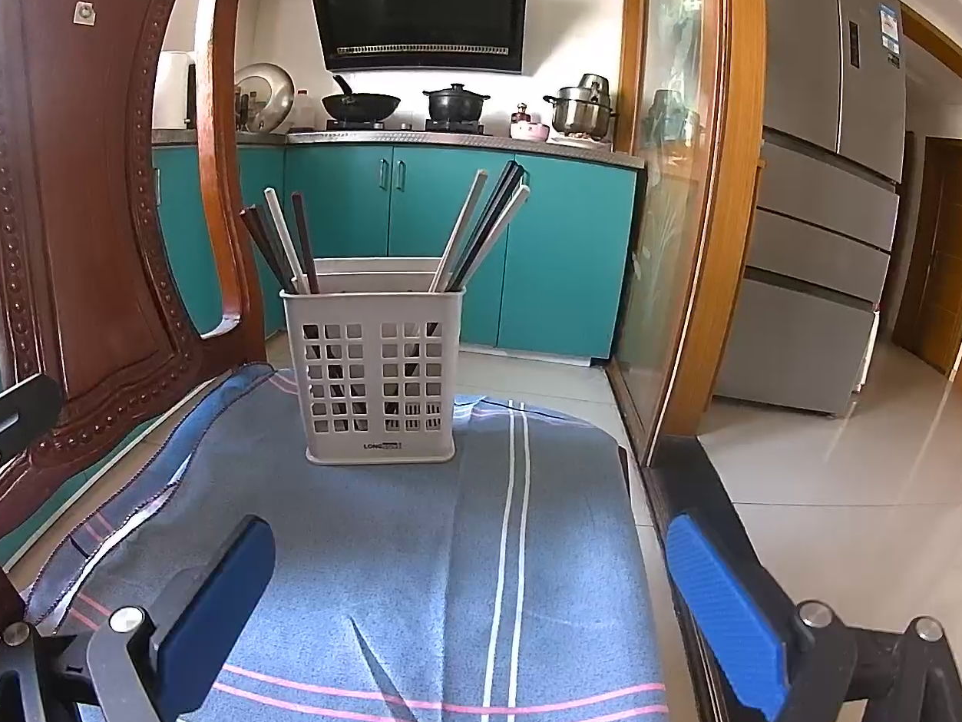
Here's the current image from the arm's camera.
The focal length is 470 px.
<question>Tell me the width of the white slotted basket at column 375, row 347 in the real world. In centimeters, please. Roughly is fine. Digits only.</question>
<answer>13</answer>
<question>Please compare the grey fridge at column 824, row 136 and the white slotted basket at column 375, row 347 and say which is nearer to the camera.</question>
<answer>white slotted basket</answer>
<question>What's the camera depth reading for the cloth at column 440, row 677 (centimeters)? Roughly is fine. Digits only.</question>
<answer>23</answer>
